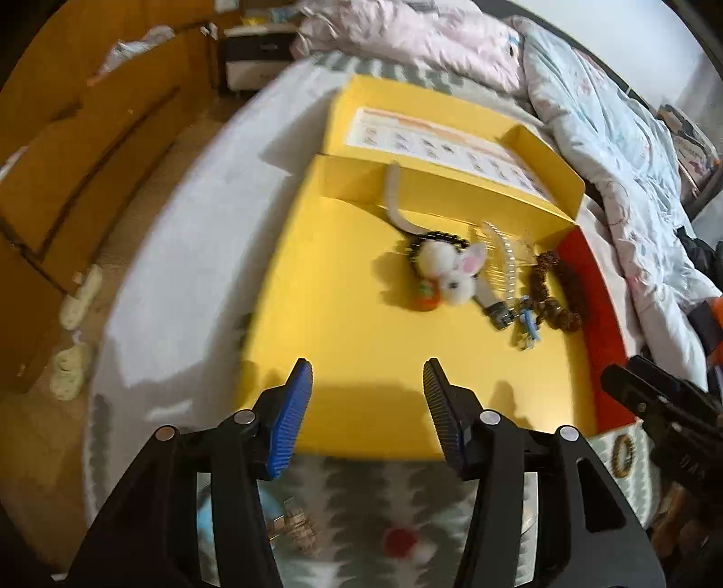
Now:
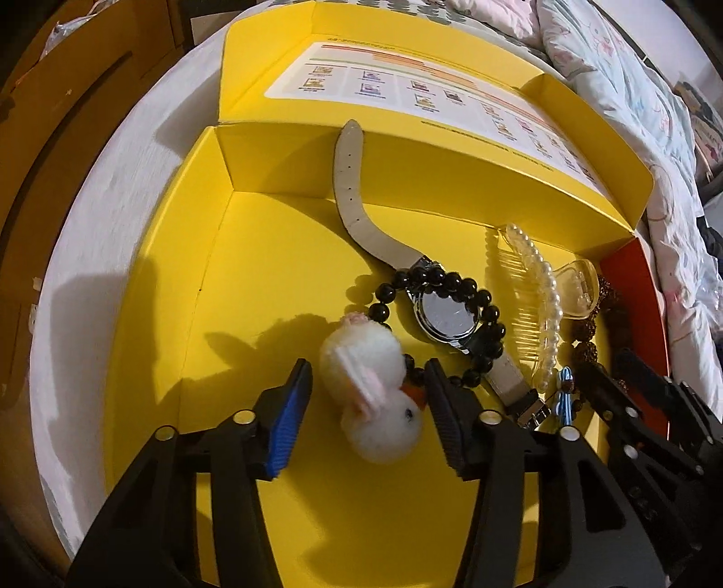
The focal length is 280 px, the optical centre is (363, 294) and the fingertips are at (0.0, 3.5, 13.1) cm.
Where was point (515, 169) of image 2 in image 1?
[487, 187]
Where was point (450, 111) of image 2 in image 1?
[445, 157]
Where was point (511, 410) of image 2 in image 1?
[488, 310]
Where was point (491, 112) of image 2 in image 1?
[471, 157]
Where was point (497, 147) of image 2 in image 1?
[473, 176]
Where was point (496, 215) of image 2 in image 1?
[474, 216]
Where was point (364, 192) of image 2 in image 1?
[398, 202]
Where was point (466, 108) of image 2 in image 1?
[455, 155]
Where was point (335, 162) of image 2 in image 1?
[385, 183]
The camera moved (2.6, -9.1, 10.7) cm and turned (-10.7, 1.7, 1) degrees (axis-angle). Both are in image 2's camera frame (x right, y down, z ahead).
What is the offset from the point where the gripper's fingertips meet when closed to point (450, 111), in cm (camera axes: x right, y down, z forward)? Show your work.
Same point in image 1: (445, 157)
Lens distortion: too large to triangulate
Depth ≈ 15.0 cm
Right of the camera ≈ 5.8 cm
Down from the camera ≈ -12.2 cm
Offset = (right, down, depth) − fingertips = (5.8, -12.2, 15.0) − (0.0, 3.5, 13.1) = (5.8, -15.7, 1.9) cm
If I closed now, would that point be between the fingertips? no
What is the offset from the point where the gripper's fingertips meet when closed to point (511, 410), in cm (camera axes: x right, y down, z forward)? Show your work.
Same point in image 1: (488, 310)
Lens distortion: too large to triangulate
Depth ≈ 12.8 cm
Right of the camera ≈ 8.1 cm
Down from the camera ≈ 6.3 cm
Offset = (right, down, depth) − fingertips = (8.1, 6.3, 12.8) − (0.0, 3.5, 13.1) = (8.1, 2.8, -0.3) cm
If I closed now, would that point be between the fingertips? no
